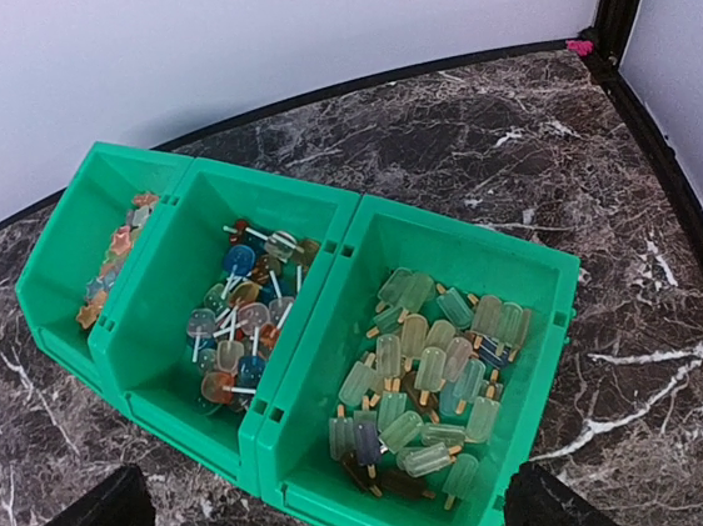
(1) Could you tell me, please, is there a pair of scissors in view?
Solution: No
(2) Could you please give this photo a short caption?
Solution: Green bins of miniature sweet-shaped pieces
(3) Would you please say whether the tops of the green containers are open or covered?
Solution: Open
(4) fingers to the candies near (420, 376) how far
(Unit: centimetres)
Solution: 16.8 centimetres
